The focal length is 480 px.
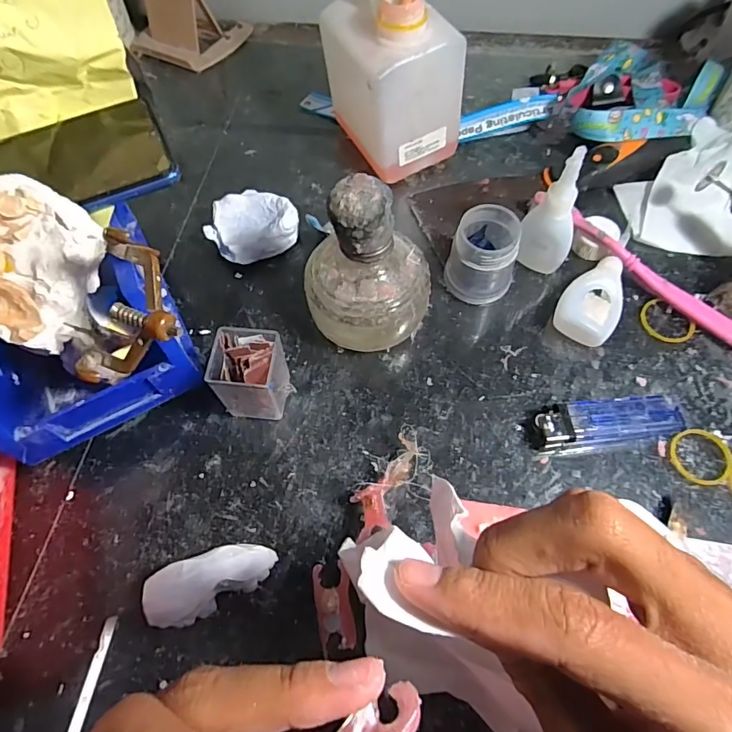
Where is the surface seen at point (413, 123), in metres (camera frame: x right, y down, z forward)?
(0.033, -0.171, 0.341)

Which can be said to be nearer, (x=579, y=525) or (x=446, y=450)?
(x=579, y=525)

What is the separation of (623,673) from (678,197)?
1.164 ft

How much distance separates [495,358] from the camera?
1.003 ft

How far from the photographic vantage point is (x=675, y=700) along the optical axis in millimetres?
101

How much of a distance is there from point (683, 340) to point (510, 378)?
114 millimetres

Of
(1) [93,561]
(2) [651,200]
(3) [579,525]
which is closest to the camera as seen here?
(3) [579,525]

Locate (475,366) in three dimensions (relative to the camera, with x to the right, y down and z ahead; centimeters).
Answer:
(6.9, 0.0, 30.5)

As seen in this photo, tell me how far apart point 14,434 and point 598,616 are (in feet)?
0.872

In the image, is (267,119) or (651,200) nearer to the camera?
(651,200)

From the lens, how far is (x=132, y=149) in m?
0.310

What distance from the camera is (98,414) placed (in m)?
0.263

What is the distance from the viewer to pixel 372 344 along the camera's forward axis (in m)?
0.308

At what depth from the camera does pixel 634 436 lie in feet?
0.893

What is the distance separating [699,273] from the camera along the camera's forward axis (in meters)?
0.330

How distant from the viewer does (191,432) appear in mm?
290

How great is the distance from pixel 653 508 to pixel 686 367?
95 mm

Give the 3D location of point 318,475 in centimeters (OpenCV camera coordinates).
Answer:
(-2.7, 6.2, 27.5)

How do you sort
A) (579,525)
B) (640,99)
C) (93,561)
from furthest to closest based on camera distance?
(640,99), (93,561), (579,525)

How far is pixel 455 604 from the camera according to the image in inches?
4.57

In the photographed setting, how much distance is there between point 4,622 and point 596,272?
0.386 m

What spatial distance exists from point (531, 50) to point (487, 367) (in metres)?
0.349

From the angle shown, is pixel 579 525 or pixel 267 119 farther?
pixel 267 119
